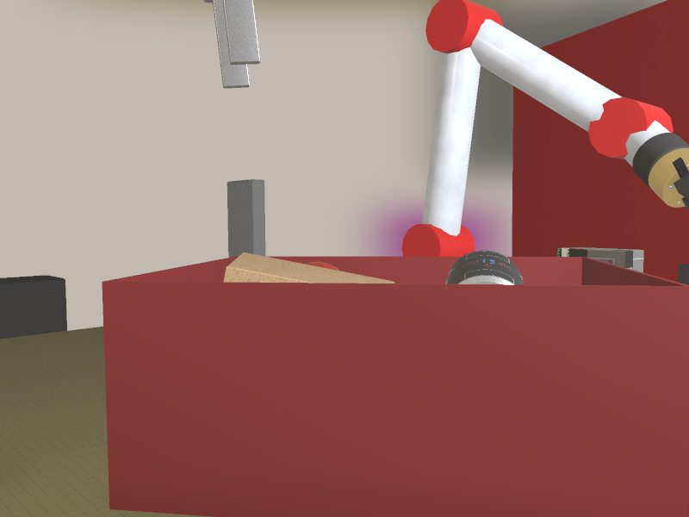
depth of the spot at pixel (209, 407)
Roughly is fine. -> 44 cm
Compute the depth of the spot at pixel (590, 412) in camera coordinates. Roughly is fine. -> 40 cm
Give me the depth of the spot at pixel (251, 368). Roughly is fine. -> 44 cm
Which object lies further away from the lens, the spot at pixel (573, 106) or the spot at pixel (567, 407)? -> The spot at pixel (573, 106)
